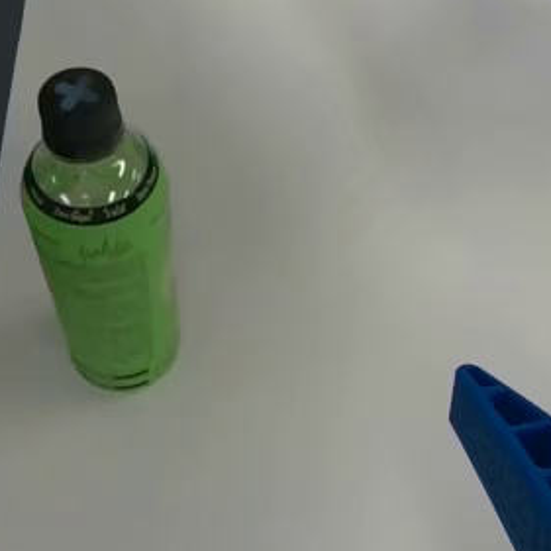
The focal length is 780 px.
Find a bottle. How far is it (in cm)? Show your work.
Pixel: (102, 246)
Edge pixels: (30, 233), (171, 223)
Span in pixels = √((171 - 30)² + (233 - 223)²) = 141 px
Physical span ≈ 6.0 cm
Distance from the camera = focal length · physical span / span in pixels = 780 · 6.0 / 141 = 33.2 cm
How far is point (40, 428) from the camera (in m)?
0.410
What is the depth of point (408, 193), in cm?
50.9
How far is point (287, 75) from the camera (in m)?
0.581
